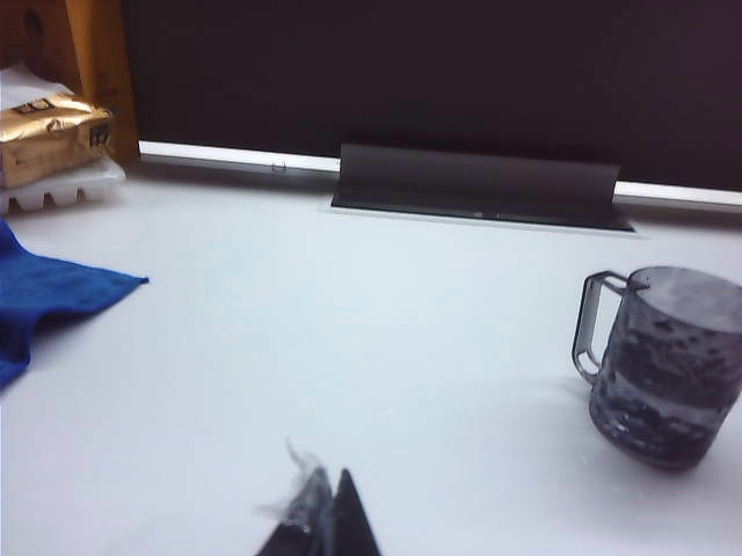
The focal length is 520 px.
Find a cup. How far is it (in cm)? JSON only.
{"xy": [667, 365], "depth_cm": 28.5}
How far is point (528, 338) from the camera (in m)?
0.426
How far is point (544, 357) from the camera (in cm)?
40.4
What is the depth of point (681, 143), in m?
0.698
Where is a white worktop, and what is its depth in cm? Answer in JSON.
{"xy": [349, 336], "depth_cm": 41.0}
